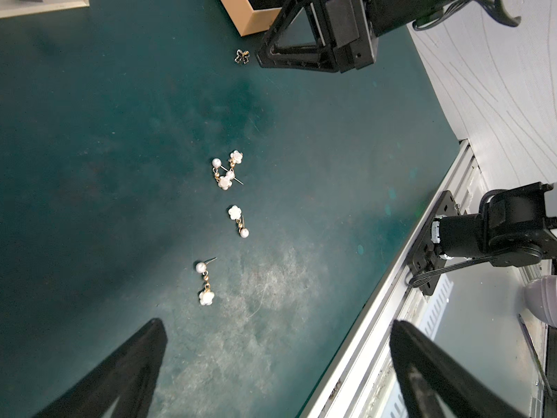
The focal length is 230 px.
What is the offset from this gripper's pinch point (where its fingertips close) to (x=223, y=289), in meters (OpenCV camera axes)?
(-0.048, 0.016, 0.105)

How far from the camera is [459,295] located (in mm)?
428

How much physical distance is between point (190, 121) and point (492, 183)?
0.72 metres

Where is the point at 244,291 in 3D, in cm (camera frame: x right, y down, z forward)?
(-3.0, 6.9, 21.1)

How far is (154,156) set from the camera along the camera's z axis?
186 mm

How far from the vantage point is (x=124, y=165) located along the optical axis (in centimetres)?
17.4

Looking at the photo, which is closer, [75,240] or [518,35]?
[75,240]

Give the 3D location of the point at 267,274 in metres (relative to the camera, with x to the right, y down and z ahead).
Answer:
(-0.011, 0.059, 0.226)

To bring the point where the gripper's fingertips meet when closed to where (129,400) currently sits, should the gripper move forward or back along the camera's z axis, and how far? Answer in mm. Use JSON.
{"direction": "back", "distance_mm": 17}

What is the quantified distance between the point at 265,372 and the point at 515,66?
654 millimetres

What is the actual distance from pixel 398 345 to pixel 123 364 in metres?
0.10

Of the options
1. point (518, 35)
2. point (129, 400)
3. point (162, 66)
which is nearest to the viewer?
point (129, 400)

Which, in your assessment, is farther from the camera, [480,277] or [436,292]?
[480,277]

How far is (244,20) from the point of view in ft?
0.76

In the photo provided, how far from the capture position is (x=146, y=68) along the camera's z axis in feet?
0.63

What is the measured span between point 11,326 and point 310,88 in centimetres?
32.3

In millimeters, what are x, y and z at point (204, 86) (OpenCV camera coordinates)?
(-69, -107, 216)

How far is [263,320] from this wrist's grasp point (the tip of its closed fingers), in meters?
0.13

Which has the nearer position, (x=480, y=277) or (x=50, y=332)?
(x=50, y=332)

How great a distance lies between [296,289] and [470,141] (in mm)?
594

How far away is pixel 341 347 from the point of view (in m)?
0.27

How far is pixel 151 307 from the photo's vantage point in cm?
17.2

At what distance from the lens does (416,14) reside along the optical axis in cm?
14.7

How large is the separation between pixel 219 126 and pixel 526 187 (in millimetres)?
383

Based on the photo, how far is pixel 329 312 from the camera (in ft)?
0.86

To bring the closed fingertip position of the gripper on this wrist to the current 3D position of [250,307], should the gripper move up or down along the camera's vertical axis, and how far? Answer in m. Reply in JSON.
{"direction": "down", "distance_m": 0.034}

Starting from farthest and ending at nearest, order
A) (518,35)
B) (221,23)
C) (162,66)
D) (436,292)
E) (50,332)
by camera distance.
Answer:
(518,35)
(436,292)
(221,23)
(162,66)
(50,332)
